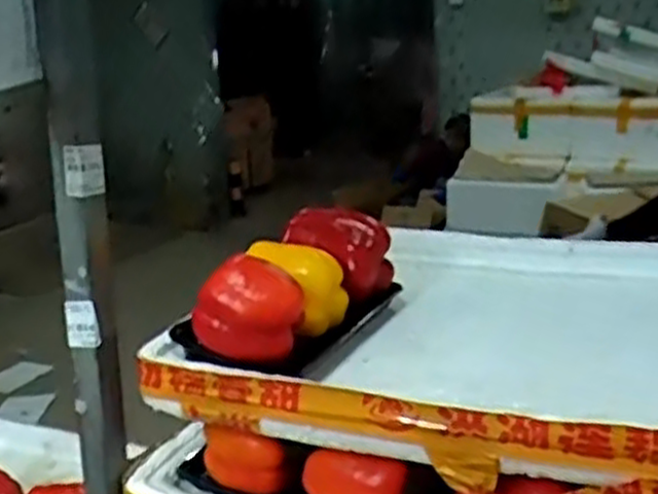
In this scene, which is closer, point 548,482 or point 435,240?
point 548,482

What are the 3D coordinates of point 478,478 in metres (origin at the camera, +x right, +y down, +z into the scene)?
(0.106, 0.164, 0.577)

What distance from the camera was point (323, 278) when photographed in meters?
0.747

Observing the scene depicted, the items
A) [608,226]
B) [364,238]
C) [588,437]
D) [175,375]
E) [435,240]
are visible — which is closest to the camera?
[588,437]

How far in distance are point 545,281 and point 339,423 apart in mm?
402

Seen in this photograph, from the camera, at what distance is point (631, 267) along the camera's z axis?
88.8 cm

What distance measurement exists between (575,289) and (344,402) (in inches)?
16.18

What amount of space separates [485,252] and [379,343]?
0.819ft

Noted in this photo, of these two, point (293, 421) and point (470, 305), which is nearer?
point (293, 421)

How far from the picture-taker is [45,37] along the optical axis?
0.645 metres

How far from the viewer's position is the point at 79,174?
65.6 centimetres

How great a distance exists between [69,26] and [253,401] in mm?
326

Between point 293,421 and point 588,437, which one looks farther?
point 293,421

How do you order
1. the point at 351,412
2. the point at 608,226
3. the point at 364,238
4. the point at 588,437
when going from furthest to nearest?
the point at 608,226 → the point at 364,238 → the point at 351,412 → the point at 588,437

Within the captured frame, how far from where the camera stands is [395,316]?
32.65 inches

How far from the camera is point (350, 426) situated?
0.605 m

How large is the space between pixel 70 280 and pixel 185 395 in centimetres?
13.7

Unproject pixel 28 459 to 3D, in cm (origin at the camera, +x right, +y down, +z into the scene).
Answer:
(-47.4, 33.5, 129.4)

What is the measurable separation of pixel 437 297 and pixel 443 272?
6.0 cm

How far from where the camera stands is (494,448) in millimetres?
561

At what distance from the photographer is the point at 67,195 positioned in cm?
66.6

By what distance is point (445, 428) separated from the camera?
1.875 ft

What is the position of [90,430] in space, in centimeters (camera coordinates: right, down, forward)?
(-20.6, 15.9, 71.1)
